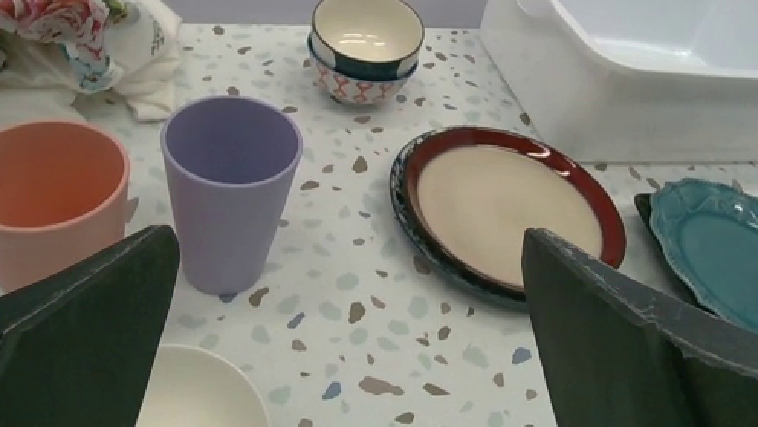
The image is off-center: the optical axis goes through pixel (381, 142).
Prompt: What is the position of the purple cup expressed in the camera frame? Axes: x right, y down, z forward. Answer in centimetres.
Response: (-10.6, 0.5, 41.6)

